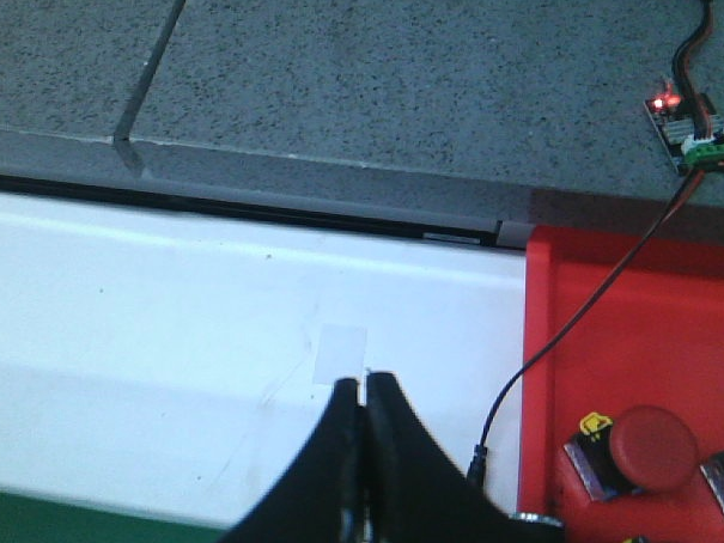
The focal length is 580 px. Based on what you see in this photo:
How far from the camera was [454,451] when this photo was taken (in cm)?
33.9

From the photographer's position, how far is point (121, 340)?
1.263 ft

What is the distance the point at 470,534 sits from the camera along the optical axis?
66 mm

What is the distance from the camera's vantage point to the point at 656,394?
342mm

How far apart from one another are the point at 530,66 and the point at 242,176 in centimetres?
18.2

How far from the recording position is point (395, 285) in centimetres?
39.2

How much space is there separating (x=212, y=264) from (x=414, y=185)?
0.16 m

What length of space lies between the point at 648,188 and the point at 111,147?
0.965 ft

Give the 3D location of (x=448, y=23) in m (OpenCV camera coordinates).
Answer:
(0.053, -0.154, 0.361)

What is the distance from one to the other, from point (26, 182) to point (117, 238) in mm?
89

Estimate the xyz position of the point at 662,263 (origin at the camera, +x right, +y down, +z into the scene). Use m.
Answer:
(0.187, -0.005, 0.365)

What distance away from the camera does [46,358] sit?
1.252ft

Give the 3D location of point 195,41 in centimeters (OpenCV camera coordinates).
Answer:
(-10.4, -14.4, 36.6)

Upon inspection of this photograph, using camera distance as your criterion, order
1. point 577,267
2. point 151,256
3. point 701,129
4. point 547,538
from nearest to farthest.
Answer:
point 547,538
point 701,129
point 577,267
point 151,256

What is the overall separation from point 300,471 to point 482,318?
0.31 meters

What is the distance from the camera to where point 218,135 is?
0.33 m

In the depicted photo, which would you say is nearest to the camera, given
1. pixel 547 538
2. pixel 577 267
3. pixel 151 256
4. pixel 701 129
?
pixel 547 538

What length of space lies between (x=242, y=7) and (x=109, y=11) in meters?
0.09

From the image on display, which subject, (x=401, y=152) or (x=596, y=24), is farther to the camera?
(x=596, y=24)

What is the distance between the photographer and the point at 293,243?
411 millimetres

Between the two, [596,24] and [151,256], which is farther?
[151,256]

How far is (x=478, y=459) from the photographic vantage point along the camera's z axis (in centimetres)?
32.4

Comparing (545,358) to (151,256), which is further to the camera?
(151,256)
